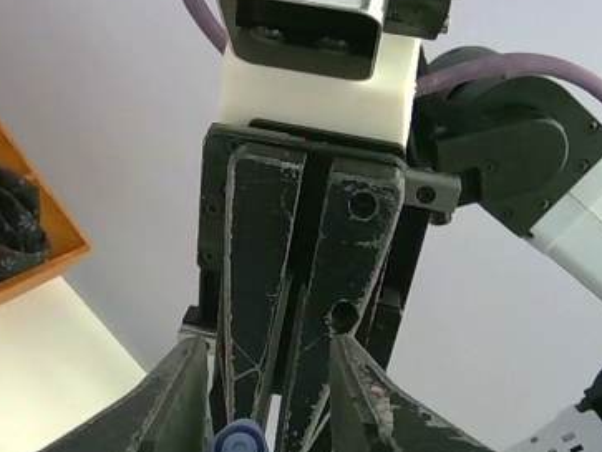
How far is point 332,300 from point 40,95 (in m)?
0.564

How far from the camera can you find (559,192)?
29.2 centimetres

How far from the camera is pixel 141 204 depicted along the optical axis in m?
0.686

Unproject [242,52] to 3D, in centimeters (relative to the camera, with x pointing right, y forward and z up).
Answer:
(-1.7, 19.1, 5.0)

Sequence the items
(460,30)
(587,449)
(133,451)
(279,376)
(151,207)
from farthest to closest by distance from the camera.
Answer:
(151,207) > (460,30) > (587,449) > (279,376) > (133,451)

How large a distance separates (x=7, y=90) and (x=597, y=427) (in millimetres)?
608

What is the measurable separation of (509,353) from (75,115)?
0.528 m

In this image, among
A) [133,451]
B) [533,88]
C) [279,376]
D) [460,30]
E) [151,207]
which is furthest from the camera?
[151,207]

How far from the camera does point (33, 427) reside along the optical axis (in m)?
0.469

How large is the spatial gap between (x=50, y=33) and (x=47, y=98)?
0.063 metres

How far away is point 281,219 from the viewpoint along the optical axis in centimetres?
18.8

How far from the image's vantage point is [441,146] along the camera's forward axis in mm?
262

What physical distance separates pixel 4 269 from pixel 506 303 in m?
0.498

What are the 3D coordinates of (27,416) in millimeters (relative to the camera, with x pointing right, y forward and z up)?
(-207, 471, -144)

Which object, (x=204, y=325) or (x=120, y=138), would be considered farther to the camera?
(x=120, y=138)

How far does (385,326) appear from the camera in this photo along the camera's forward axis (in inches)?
8.66

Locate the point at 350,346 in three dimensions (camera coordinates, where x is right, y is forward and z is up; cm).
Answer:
(1.0, 13.0, -2.5)

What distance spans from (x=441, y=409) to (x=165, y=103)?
45.2cm

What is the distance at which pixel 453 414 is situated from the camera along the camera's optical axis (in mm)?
729

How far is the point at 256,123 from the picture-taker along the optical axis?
8.00 inches

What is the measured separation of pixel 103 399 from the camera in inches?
22.34

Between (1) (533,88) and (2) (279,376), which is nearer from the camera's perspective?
(2) (279,376)

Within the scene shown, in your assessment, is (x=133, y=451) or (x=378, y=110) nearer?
(x=133, y=451)
